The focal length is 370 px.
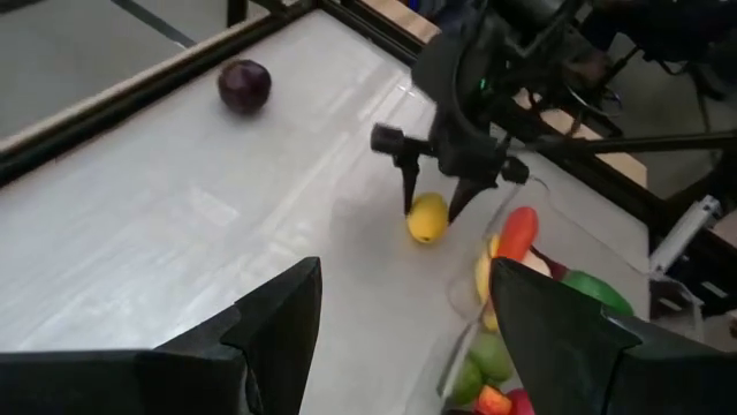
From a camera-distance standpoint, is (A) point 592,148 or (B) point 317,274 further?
(A) point 592,148

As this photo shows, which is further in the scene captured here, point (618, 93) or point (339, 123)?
point (618, 93)

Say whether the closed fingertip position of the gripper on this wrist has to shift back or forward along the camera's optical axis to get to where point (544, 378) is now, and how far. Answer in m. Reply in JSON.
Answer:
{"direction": "back", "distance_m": 0.031}

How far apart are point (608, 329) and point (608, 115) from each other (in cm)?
316.9

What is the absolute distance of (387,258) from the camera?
450 millimetres

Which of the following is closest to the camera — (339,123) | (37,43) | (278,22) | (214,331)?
(214,331)

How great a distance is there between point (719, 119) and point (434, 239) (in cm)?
440.7

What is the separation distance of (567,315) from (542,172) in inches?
25.31

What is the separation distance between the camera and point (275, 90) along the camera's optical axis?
0.534 meters

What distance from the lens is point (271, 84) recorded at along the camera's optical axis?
1.594 feet

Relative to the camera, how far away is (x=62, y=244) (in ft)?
1.116

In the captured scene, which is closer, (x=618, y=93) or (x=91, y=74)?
(x=91, y=74)

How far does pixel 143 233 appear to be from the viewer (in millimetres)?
370

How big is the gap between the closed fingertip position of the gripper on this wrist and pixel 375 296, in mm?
318

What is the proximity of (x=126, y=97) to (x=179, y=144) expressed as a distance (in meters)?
0.084

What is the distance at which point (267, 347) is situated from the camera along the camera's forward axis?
6.7cm

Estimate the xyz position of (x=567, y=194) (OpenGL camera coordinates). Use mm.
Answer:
(336, 30, -640)

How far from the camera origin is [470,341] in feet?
1.326

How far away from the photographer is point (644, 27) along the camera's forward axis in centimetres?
198.0

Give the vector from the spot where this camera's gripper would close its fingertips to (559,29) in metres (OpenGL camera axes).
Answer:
(0.143, 0.168, -0.192)

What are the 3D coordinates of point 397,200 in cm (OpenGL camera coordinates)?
(3.5, 1.5, -50.4)

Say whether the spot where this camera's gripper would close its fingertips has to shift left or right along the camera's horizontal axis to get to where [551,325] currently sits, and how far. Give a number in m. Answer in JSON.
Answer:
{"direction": "right", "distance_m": 0.026}

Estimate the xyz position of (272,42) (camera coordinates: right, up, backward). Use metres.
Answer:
(-0.158, 0.268, -0.588)

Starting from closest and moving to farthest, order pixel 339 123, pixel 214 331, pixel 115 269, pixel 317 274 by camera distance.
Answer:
pixel 214 331, pixel 317 274, pixel 115 269, pixel 339 123

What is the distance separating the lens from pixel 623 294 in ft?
1.827

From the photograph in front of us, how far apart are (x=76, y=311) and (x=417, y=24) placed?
2.432 feet

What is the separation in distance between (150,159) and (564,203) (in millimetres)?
612
